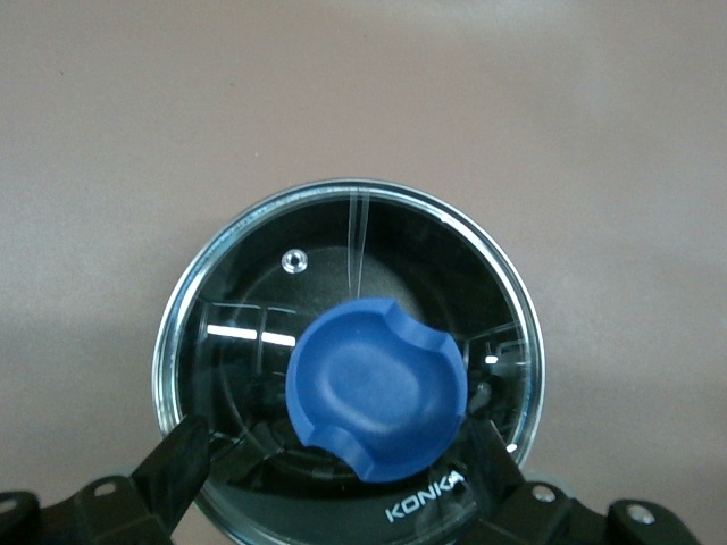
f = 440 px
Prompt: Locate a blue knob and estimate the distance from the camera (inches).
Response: (x=375, y=386), 6.0 inches

